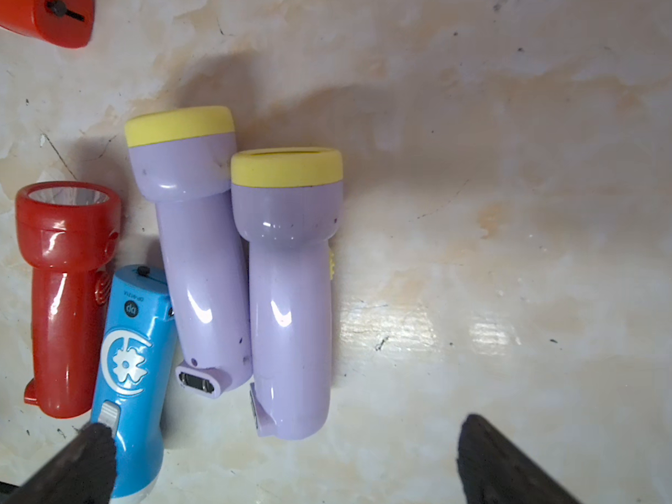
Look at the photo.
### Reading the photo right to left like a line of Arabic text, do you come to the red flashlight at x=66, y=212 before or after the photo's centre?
After

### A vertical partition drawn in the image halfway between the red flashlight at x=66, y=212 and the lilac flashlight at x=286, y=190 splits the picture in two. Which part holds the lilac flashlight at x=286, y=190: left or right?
Right

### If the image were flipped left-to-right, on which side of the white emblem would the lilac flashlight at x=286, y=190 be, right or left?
Left

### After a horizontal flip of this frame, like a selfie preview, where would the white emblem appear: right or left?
Right

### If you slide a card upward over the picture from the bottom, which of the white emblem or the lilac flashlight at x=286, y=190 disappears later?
The lilac flashlight

